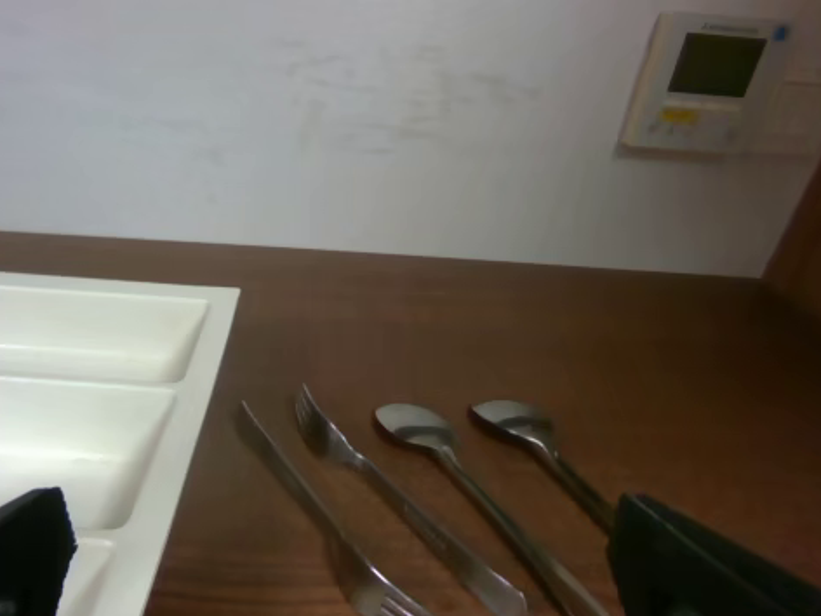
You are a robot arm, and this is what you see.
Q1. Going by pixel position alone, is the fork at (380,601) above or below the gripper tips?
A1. The fork at (380,601) appears below the gripper tips in the shot.

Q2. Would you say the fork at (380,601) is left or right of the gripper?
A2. I'm going with right.

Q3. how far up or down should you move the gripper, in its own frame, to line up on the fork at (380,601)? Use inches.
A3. The gripper's vertical error to the fork at (380,601), expressed in its own frame, is 6.5 inches down.

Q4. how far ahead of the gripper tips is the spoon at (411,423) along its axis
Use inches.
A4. It's 9.6 inches.

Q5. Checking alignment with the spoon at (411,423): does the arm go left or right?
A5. I'm going with right.

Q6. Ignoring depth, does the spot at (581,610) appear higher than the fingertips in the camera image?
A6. No.

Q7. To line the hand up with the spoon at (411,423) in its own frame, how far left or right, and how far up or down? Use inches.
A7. Move the gripper 2.0 inches to the right and 6.1 inches down.

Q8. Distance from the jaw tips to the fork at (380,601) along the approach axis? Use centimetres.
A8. 11.4 centimetres along the approach axis.

